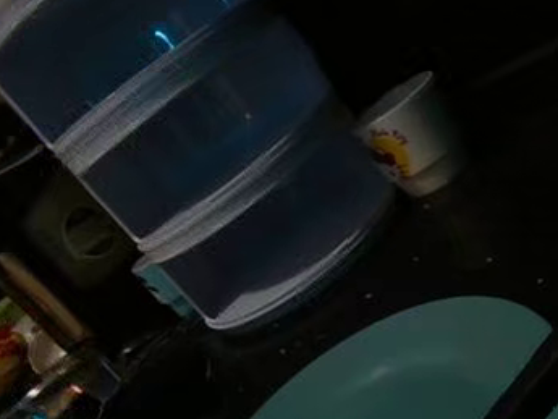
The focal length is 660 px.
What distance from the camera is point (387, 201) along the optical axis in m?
0.575

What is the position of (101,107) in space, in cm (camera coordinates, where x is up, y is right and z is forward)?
(7.7, -13.5, 52.5)

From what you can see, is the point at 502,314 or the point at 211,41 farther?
the point at 211,41

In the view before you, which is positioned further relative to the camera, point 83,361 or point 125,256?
point 125,256

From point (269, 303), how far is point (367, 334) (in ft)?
0.699

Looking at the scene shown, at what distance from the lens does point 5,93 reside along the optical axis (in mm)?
565

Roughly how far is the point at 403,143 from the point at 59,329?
519 millimetres

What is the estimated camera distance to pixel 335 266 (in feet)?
1.785

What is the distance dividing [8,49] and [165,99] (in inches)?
4.93

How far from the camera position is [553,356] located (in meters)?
0.098

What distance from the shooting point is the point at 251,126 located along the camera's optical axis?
557 millimetres

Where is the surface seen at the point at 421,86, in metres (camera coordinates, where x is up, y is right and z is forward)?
(0.101, 0.118, 0.539)

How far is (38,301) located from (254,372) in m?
0.423

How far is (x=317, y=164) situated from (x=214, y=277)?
0.480 ft

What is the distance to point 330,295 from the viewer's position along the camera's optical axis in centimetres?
53.0

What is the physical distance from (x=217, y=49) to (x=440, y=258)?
240mm

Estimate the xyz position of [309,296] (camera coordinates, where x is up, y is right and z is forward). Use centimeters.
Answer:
(-7.4, 2.7, 55.1)

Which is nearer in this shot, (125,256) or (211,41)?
(211,41)

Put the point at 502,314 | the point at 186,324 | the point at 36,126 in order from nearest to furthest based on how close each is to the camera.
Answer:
the point at 502,314 → the point at 36,126 → the point at 186,324

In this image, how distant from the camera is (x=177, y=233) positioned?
0.566 meters

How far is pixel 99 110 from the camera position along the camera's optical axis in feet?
1.730

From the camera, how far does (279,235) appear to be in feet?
1.918

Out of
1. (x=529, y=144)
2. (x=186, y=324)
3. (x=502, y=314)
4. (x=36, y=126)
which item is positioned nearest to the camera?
(x=502, y=314)
